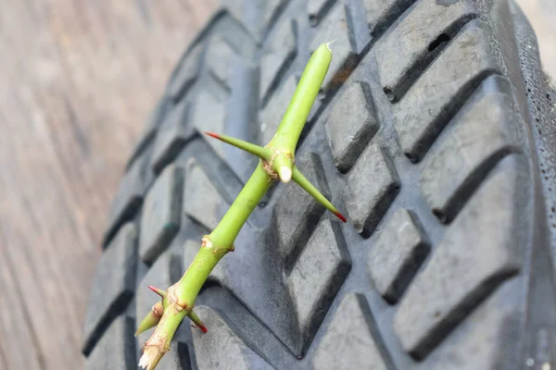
the thorn located at [315, 192] camera depth - 24.4 centimetres
camera-to-tread block located at [464, 263] distance - 21.9 centimetres
camera range to the green thorny stem located at [237, 213] - 25.7 centimetres
